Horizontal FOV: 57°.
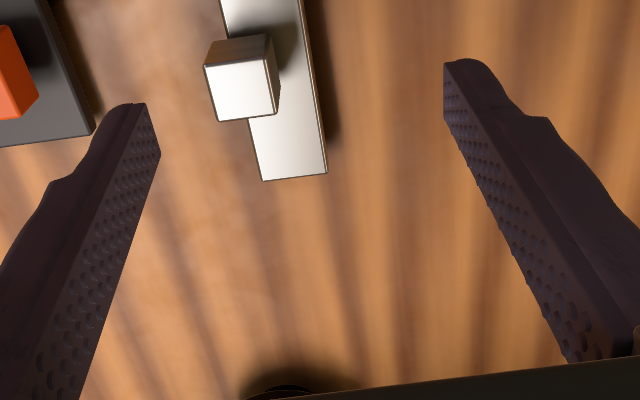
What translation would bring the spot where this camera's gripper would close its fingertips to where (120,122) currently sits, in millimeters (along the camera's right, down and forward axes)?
(-45, 6, -15)

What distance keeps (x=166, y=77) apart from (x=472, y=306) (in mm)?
233

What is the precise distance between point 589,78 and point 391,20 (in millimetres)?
104

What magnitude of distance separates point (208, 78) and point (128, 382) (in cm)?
27.2

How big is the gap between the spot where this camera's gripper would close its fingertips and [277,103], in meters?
0.08

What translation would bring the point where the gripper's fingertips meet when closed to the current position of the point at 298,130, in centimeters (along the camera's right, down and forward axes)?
(-0.4, -0.8, 11.8)

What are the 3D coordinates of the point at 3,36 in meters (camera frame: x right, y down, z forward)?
(-0.130, -0.067, 0.244)

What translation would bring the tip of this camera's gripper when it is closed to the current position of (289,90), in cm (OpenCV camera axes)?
(-0.8, -2.5, 10.6)

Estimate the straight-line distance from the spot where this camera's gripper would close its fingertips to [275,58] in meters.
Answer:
0.10

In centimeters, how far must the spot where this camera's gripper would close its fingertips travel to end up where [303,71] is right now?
10.6

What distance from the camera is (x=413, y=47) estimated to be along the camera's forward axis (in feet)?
0.93

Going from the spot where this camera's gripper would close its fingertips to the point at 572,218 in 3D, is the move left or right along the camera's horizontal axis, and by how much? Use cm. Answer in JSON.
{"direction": "right", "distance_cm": 4.8}

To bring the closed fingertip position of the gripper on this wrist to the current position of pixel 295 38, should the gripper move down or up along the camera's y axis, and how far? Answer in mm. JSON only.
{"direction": "up", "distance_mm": 45}

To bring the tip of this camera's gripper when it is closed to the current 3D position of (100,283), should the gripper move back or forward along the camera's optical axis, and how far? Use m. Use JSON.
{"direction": "back", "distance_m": 0.050}

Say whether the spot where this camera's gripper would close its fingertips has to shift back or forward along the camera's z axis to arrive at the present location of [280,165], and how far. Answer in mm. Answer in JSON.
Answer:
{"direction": "forward", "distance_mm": 128}

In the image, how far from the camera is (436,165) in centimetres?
32.1

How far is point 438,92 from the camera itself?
0.30 meters

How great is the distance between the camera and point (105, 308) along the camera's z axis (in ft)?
0.39

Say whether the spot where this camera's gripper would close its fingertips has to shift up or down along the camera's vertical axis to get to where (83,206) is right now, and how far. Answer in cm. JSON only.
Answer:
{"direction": "down", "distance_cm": 2.7}

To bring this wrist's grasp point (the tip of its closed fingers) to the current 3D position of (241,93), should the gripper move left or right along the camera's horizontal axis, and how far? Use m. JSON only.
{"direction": "left", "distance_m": 0.025}
